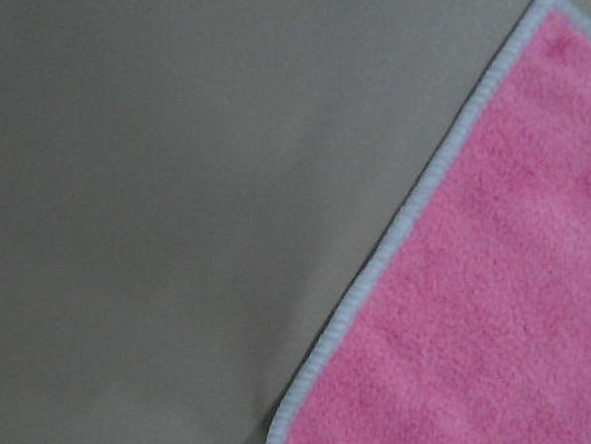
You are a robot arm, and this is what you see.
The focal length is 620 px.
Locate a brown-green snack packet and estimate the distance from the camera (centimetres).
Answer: No brown-green snack packet in view, so I can't say.
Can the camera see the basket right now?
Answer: No.
